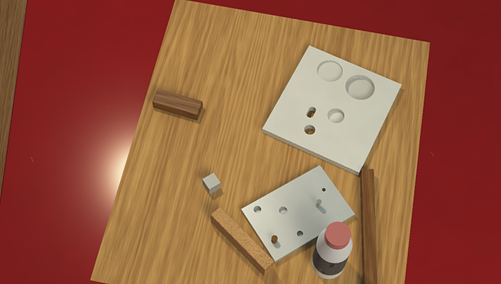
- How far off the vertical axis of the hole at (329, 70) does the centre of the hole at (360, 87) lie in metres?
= 0.050
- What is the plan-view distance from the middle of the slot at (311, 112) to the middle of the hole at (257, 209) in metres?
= 0.165
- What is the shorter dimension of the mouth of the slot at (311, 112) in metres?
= 0.010
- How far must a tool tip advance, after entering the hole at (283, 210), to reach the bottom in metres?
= 0.005
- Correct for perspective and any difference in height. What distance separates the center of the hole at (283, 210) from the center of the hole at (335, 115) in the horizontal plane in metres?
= 0.162
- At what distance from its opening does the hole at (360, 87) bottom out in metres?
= 0.010
